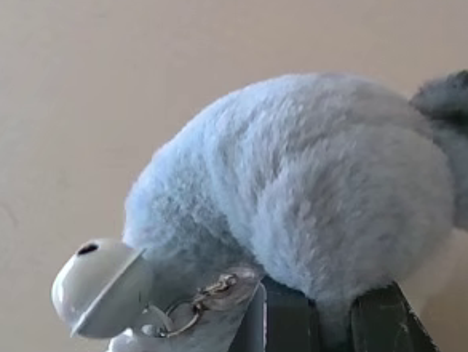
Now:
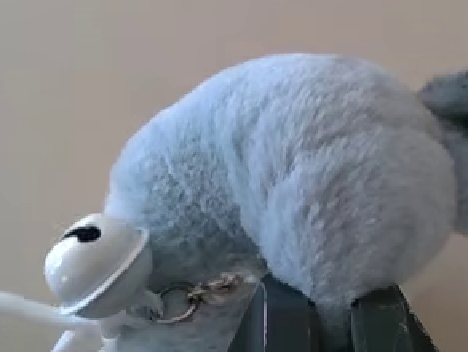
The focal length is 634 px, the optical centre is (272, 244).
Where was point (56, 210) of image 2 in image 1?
hidden
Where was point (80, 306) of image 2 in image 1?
moved
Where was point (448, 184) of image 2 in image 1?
moved
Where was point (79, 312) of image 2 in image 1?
moved
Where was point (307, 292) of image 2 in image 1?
moved
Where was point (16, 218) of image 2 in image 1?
hidden
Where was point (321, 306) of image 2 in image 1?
moved
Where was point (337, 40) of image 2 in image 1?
out of view
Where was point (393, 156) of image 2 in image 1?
moved
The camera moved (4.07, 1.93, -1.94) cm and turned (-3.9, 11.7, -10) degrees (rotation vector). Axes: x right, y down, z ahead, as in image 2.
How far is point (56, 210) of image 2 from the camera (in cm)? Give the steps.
In image 1: hidden, so can't triangulate
Depth ≈ 18.6 cm
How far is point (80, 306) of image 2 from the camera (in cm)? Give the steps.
In image 1: it moved, so can't triangulate
Depth ≈ 12.1 cm
